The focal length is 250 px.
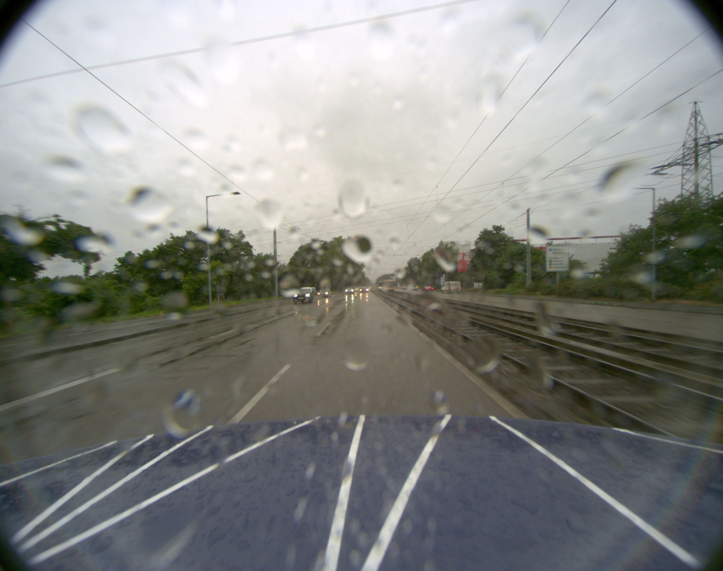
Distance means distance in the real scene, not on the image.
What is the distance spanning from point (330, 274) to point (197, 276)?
47108mm

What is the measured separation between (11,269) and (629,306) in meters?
32.2

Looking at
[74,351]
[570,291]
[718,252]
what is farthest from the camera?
[570,291]

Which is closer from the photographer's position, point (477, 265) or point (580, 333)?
point (580, 333)

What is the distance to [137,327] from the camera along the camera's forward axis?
1084 centimetres

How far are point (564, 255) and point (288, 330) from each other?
106 ft

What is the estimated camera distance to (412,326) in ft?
32.1

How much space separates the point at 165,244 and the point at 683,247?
46.5 meters

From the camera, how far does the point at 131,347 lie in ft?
25.8

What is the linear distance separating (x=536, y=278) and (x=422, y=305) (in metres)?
28.2

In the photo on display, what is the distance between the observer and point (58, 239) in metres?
9.27

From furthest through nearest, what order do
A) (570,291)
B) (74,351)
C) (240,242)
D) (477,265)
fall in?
(477,265) > (240,242) > (570,291) > (74,351)

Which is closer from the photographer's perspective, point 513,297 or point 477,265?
point 513,297

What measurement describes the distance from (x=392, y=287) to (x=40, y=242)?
189 feet

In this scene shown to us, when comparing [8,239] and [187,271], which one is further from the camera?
[187,271]

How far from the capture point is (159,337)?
30.8 feet

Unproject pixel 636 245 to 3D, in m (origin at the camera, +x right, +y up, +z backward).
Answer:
(25.49, 4.01, -23.61)

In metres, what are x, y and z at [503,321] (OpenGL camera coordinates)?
(6.64, -1.56, -12.01)

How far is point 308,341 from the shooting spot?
7907 millimetres

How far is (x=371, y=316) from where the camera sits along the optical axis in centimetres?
1385

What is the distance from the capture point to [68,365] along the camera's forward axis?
6.10 meters

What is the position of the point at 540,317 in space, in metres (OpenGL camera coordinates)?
(8.37, -1.40, -11.95)

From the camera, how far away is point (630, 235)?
28.2 m
